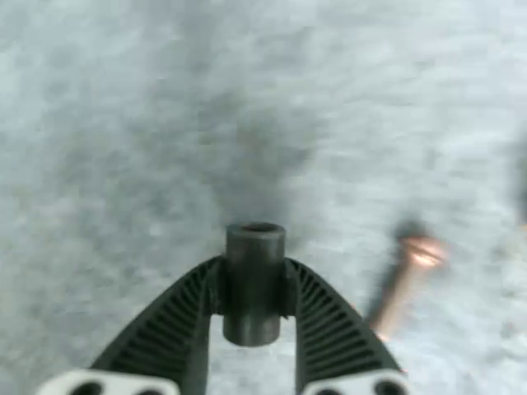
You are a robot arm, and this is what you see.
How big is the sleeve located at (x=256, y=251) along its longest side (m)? It measures roughly 0.039 metres.
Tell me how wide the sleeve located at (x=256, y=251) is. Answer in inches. Maybe 0.7 inches.
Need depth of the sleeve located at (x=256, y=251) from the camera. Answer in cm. It's roughly 11.4 centimetres from the lens.
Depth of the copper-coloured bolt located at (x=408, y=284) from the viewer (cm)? Roughly 16.2 centimetres from the viewpoint.
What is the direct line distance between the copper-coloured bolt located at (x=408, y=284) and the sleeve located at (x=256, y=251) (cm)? Straight line: 8.3 centimetres.
